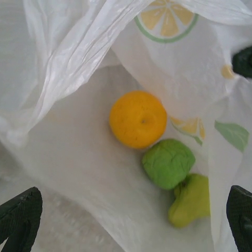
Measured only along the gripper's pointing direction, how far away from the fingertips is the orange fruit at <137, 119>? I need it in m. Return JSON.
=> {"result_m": 0.169}
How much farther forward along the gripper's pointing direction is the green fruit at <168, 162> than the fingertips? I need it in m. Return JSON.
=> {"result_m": 0.155}
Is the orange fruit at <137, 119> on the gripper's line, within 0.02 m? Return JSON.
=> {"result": false}
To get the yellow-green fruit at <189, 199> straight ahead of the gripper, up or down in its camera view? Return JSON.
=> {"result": "down"}
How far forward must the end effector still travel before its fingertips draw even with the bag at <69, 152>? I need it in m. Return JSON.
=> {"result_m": 0.141}
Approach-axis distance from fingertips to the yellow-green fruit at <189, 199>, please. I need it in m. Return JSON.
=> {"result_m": 0.133}
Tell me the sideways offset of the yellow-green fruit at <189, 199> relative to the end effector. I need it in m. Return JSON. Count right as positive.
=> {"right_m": 0.077}
